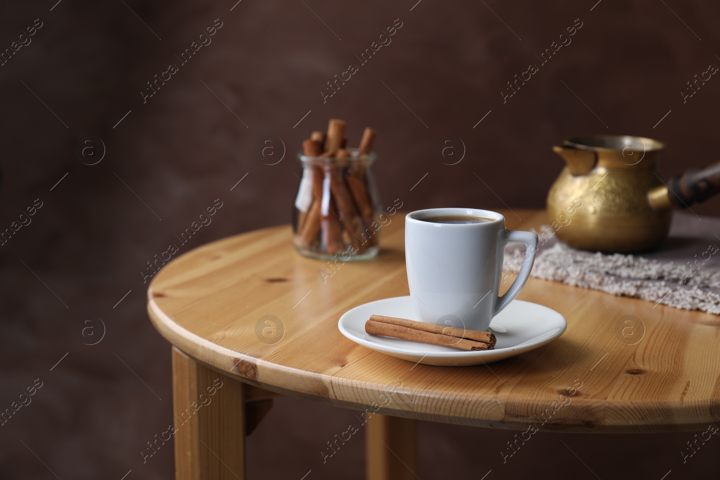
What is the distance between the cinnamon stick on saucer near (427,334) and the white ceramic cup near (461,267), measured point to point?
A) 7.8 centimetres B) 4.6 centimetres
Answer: B
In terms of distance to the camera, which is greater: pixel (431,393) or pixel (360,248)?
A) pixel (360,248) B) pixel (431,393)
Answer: A
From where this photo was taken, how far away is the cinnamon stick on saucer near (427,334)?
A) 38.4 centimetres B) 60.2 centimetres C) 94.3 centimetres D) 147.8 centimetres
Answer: B
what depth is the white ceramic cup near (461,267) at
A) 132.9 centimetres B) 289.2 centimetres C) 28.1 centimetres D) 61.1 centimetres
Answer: D
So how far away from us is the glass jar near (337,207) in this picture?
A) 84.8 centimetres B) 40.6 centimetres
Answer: A
